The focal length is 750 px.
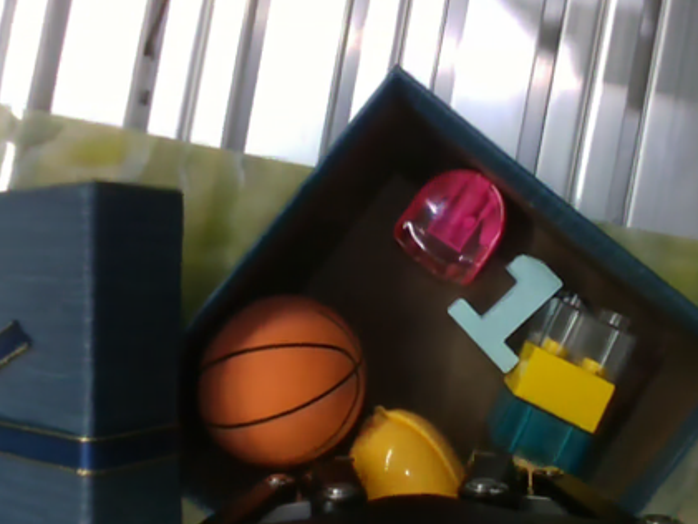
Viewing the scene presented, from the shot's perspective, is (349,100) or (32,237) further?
(349,100)

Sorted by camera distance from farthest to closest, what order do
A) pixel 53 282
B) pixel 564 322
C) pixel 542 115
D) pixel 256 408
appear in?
pixel 542 115, pixel 564 322, pixel 256 408, pixel 53 282

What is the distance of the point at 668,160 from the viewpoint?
29.6cm

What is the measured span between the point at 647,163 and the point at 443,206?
0.09 meters

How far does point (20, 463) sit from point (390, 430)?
11.8 centimetres

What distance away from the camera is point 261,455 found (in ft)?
0.84

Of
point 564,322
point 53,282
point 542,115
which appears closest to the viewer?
point 53,282

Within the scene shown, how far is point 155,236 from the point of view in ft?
0.75

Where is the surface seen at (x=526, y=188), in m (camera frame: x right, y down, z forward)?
(0.058, -0.024, 0.239)

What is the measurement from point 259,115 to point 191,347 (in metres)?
0.11

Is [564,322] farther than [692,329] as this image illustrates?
Yes

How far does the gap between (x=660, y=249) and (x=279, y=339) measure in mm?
159

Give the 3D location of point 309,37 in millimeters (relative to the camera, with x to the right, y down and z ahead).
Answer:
(-16, -92, 311)

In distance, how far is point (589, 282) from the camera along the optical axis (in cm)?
29.0

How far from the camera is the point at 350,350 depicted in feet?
0.86

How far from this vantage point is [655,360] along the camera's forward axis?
0.29 metres

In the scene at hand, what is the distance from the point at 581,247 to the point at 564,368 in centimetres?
4.5

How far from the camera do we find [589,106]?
0.30m

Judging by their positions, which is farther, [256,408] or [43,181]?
[43,181]

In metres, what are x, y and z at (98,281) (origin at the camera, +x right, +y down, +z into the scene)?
(-0.068, 0.005, 0.215)

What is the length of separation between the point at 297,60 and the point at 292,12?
0.78 inches

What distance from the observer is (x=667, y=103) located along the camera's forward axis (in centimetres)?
29.6

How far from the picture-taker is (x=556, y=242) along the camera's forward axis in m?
0.29
